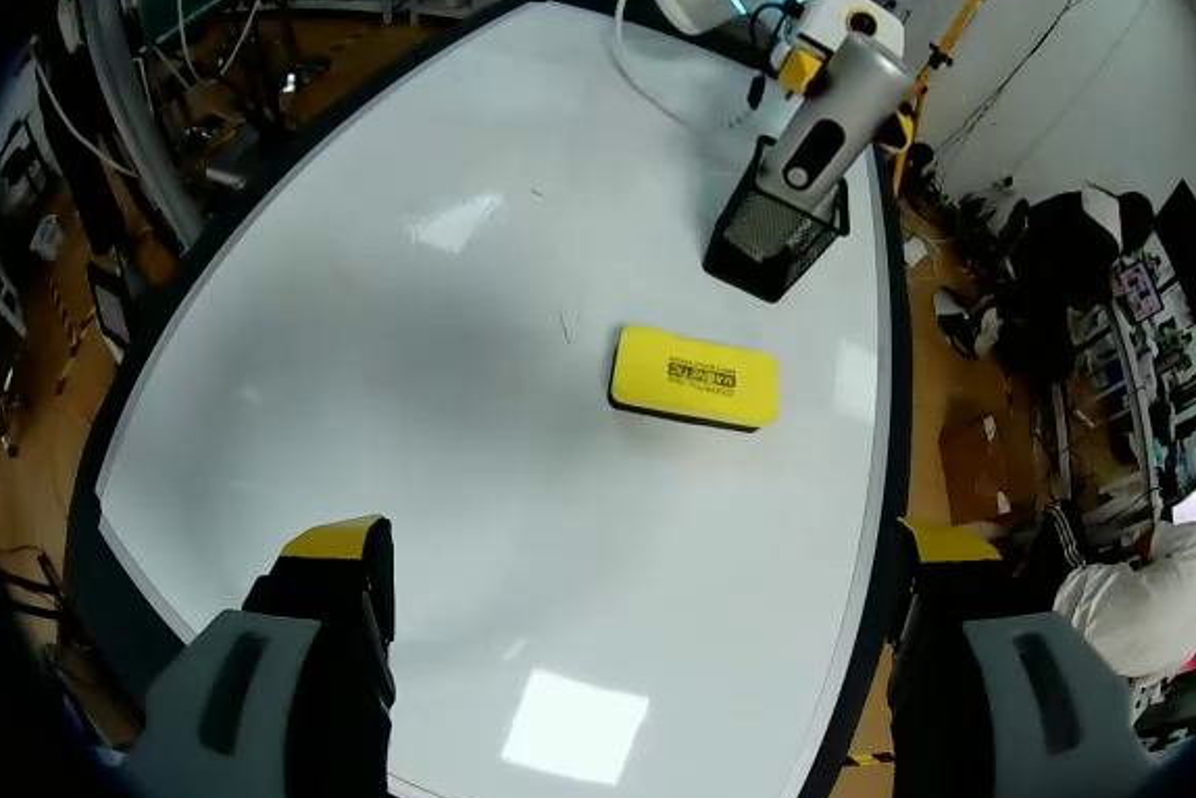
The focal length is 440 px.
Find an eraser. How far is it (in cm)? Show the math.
Pixel: (692, 378)
Edge pixels: (614, 364), (777, 395)
Apparent size = √((777 − 614)² + (395 − 364)²) = 166 px
True size ≈ 10.9 cm
Depth = focal length × true size / apparent size = 440 × 10.9 / 166 = 28.9 cm
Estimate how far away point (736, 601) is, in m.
0.234
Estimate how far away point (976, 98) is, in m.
1.610
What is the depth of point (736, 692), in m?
0.203
